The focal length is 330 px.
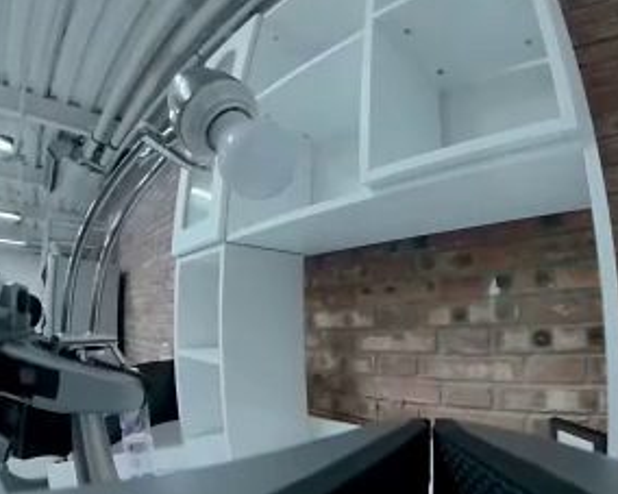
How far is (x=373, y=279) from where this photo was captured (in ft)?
2.67

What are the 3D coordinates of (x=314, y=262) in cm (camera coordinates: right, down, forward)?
(1.5, 4.4, 99.1)

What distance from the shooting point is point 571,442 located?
1.067ft

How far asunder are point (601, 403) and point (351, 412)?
0.61 metres

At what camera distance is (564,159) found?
28.0 cm

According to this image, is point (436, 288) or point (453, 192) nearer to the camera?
point (453, 192)

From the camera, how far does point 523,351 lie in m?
0.51

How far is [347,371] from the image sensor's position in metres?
0.84

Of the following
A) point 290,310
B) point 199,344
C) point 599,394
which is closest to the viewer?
point 599,394

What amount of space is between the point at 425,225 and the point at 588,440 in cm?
45.4

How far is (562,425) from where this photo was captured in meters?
0.35

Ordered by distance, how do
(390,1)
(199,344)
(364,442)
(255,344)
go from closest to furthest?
(364,442) → (390,1) → (255,344) → (199,344)

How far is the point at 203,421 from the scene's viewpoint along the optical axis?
890mm

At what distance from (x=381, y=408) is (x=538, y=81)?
2.668 feet

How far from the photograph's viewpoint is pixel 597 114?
44.8 centimetres

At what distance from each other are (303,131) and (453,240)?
497 mm

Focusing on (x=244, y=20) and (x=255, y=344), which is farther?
(x=244, y=20)

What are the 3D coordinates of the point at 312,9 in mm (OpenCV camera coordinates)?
(-33, -637, 821)

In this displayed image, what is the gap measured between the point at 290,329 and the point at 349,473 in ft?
2.56

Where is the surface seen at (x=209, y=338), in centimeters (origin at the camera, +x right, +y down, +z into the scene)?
(-28.2, 24.7, 94.2)

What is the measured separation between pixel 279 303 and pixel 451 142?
21.41 inches

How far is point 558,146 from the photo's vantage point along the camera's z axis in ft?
0.88

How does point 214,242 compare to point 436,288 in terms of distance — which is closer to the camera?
point 436,288
